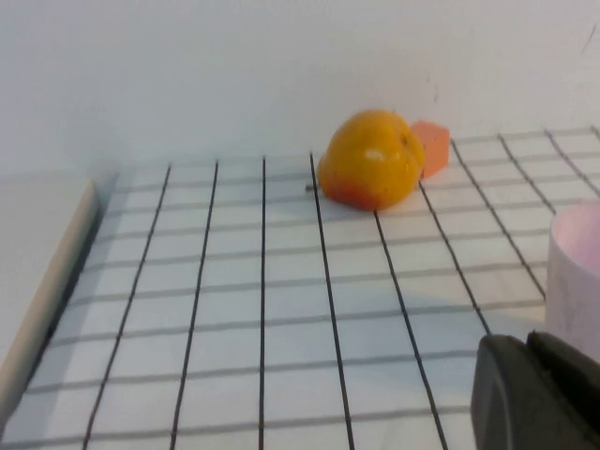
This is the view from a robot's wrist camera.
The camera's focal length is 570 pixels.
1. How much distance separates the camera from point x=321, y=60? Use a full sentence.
From the viewpoint of this photo, point x=321, y=60 is 0.533 m away.
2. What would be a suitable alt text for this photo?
A rounded yellow-orange object and a smaller orange block sit toward the back of a white gridded surface, with a pale pinkish container and a black gripper at the right.
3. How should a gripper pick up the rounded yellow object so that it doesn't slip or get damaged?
Grip gently around its sides
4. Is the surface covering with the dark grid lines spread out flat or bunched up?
Spread out flat
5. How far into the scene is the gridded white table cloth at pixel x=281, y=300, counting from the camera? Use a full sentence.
The distance from the camera to the gridded white table cloth at pixel x=281, y=300 is 0.401 m.
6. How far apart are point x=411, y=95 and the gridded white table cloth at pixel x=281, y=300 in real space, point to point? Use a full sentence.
The actual distance between point x=411, y=95 and the gridded white table cloth at pixel x=281, y=300 is close to 0.272 m.
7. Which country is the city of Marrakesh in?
Marrakesh is in Morocco.
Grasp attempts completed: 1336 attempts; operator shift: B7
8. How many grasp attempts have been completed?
1336 grasp attempts have been completed.
